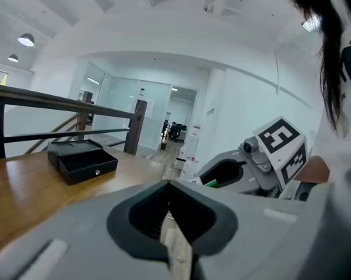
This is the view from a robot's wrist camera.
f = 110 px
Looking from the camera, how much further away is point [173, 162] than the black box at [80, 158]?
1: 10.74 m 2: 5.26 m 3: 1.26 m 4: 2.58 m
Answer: 4
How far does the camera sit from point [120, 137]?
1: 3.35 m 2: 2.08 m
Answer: 1
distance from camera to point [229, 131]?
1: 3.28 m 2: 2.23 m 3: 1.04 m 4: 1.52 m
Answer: 4
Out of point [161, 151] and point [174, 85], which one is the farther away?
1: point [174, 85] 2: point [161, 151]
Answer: 2
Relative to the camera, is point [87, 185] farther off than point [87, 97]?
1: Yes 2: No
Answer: 2
